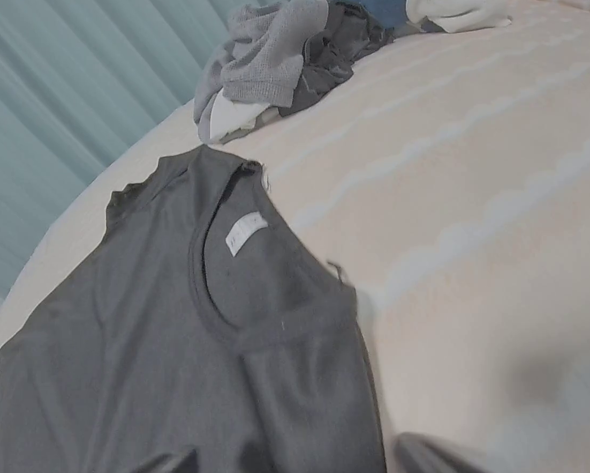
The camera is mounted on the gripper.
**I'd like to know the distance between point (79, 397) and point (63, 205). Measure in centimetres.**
185.0 cm

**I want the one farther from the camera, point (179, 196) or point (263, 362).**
Point (179, 196)

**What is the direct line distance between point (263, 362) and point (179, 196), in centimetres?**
23.6 cm

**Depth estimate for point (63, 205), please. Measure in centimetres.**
145.1 cm

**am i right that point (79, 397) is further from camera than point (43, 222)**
No

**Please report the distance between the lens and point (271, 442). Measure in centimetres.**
7.8 cm

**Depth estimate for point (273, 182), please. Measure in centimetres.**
22.6 cm

